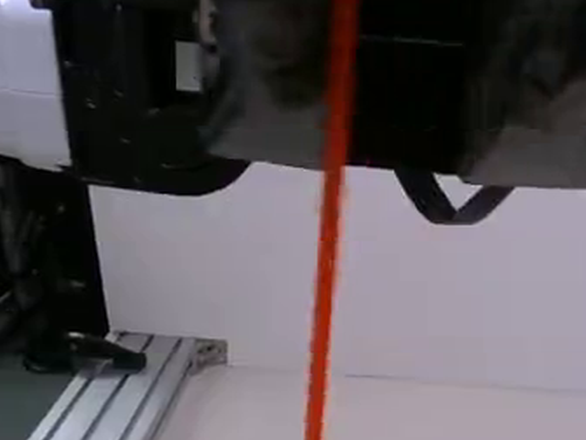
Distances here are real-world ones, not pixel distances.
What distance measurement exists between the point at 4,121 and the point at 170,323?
683 millimetres

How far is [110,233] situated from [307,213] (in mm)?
246

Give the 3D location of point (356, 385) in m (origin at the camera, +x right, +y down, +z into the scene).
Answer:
(0.080, 0.207, 0.844)

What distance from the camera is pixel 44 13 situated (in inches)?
8.01

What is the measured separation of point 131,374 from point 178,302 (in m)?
0.109

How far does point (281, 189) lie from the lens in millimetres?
785

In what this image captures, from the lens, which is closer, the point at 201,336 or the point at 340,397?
the point at 340,397

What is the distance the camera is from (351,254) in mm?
801

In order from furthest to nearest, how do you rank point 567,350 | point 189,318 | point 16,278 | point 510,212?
1. point 16,278
2. point 189,318
3. point 567,350
4. point 510,212

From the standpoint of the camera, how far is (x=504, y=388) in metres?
0.835

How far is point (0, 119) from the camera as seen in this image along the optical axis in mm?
221

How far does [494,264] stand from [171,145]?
2.093 ft

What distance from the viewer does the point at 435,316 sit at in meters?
0.813

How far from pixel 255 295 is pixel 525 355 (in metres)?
0.338

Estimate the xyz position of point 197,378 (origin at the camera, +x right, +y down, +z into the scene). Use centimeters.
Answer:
(-12.1, 20.1, 85.7)

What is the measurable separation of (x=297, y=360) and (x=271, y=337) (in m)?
0.046

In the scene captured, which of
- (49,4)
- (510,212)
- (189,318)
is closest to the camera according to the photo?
(49,4)

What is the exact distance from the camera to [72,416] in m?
0.734

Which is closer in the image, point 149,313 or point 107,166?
point 107,166

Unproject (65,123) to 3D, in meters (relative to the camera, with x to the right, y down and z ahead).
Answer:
(-0.069, -0.029, 0.212)

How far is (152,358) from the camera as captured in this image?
839 mm

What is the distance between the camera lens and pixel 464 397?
0.819 m

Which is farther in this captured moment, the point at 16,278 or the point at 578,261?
the point at 16,278
